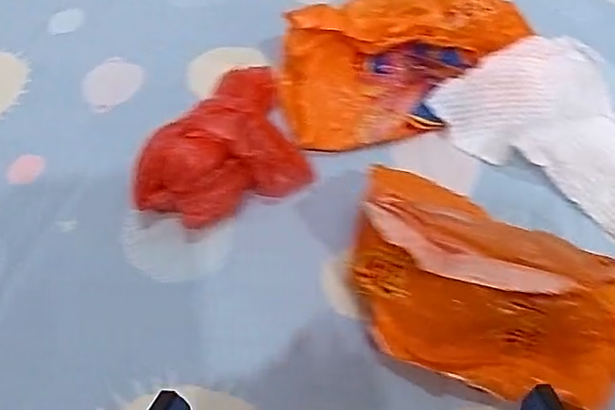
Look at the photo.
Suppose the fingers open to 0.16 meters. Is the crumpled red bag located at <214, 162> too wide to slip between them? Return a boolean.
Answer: false
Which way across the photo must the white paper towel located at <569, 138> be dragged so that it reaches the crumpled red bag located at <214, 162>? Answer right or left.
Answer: left
